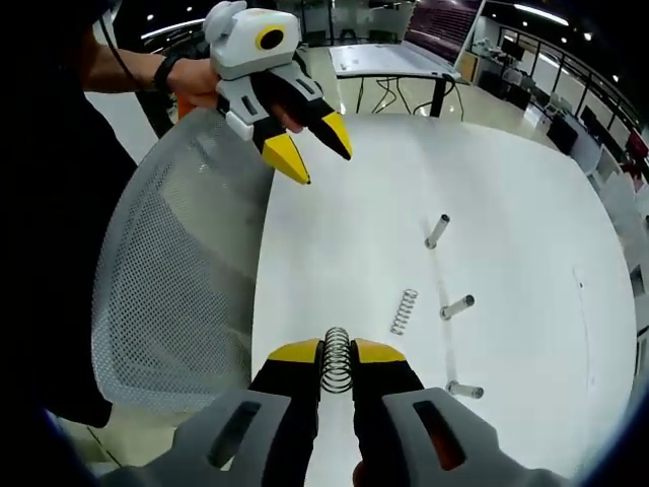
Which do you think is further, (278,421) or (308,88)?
(308,88)

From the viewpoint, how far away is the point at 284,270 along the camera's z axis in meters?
0.261

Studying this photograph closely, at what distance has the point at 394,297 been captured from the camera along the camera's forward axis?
235mm

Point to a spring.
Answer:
(335, 372)

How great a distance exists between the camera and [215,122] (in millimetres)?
263

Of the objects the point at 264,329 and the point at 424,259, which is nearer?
the point at 264,329

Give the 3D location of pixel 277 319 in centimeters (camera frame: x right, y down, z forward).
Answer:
(-6.4, 8.2, 23.1)

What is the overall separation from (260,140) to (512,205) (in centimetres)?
41.7

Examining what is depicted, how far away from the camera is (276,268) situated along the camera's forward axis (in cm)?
26.3

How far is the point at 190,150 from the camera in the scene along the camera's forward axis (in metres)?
0.230

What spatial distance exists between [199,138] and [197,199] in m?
0.098

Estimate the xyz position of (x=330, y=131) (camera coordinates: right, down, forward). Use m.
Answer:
(-0.003, -0.107, 0.178)

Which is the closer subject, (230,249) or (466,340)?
(466,340)

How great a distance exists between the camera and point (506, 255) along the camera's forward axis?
24.6cm

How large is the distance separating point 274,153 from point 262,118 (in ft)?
0.123

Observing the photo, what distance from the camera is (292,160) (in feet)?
0.519

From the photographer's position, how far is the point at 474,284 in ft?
0.760

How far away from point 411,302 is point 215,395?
0.237 meters
